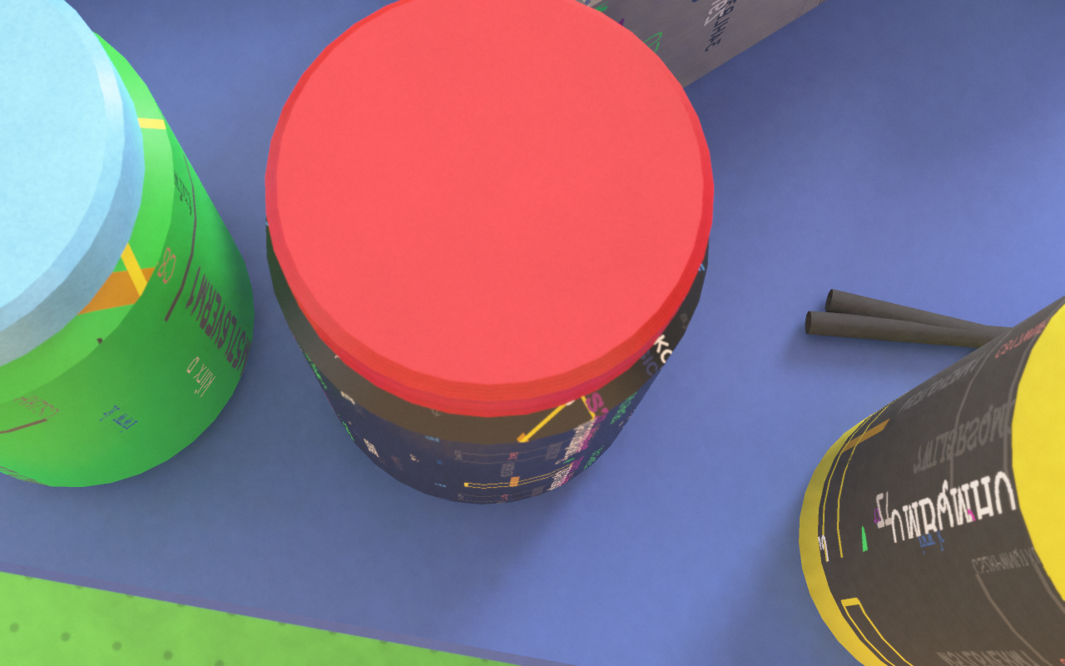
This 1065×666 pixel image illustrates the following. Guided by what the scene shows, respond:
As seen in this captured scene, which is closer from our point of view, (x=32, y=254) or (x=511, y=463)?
(x=32, y=254)

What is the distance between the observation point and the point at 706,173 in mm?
174

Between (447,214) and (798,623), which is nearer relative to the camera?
(447,214)

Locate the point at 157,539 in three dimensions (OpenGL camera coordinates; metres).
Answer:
(-0.080, -0.044, -0.251)

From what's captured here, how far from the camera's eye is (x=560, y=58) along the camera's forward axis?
177mm

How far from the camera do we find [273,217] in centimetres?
16.9

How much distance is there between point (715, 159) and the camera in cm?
28.2

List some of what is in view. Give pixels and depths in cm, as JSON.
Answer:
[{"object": "jar", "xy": [487, 236], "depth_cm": 16.9}]

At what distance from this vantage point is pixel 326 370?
182mm

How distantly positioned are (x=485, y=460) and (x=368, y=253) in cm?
4.6

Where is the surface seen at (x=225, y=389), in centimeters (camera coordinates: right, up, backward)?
(-6.5, -1.2, -24.8)

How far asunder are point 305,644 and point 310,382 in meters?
0.848

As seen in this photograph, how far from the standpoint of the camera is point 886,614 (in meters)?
0.215

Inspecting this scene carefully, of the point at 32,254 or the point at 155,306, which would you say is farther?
the point at 155,306

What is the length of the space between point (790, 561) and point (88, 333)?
6.09 inches

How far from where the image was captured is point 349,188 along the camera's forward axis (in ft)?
0.558

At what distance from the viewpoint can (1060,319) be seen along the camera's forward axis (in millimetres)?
157
